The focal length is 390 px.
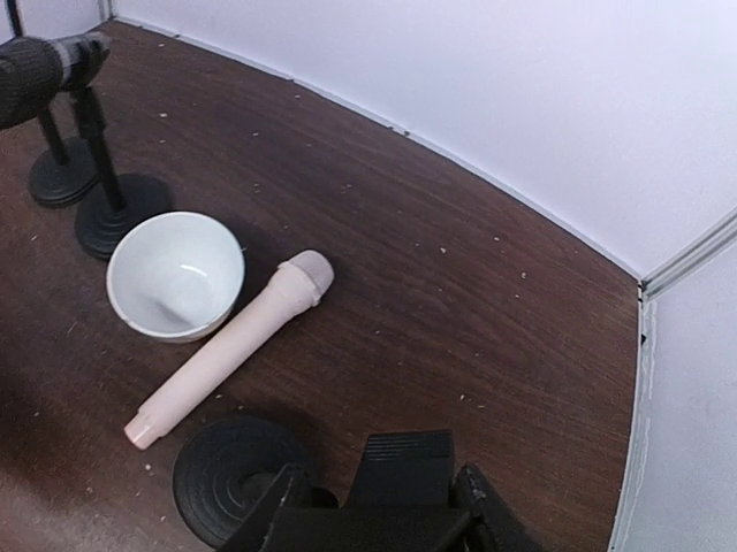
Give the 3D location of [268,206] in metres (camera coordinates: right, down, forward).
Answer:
(-0.117, -0.074, 0.419)

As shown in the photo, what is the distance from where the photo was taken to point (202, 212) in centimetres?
39.3

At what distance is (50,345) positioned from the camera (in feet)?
0.90

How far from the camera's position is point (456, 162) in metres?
0.56

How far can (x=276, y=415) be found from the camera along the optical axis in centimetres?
31.4

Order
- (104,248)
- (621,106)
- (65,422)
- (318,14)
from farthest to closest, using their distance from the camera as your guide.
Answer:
(318,14) → (621,106) → (104,248) → (65,422)

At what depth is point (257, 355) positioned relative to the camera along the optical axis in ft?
1.10

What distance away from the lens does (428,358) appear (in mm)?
380

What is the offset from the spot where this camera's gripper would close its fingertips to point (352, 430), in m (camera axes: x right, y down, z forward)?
(-0.020, 0.084, 0.233)

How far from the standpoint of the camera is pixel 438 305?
1.359ft

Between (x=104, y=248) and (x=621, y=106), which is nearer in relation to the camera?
(x=104, y=248)

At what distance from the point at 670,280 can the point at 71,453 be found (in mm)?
814

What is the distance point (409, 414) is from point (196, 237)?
0.25m

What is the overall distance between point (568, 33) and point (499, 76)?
111 millimetres

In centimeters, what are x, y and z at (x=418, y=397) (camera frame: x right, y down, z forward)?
(4.2, 11.7, 35.7)

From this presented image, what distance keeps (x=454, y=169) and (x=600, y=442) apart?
411 mm

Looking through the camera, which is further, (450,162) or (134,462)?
(450,162)

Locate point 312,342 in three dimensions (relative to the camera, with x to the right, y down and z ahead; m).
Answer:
(-0.057, 0.064, 0.357)

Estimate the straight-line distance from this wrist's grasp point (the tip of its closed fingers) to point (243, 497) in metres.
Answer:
0.19

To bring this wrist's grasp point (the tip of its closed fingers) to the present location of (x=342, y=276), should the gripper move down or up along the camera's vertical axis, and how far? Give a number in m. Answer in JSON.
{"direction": "up", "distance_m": 0.051}

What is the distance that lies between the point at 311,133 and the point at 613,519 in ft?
2.03

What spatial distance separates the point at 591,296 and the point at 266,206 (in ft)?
1.45

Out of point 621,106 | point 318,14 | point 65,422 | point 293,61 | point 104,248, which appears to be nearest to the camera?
point 65,422

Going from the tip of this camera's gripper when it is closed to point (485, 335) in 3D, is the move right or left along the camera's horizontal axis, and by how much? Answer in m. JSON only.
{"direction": "right", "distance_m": 0.119}

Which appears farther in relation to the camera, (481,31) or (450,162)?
(450,162)

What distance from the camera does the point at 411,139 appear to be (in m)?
0.54

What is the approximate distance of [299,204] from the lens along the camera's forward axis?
1.419 feet
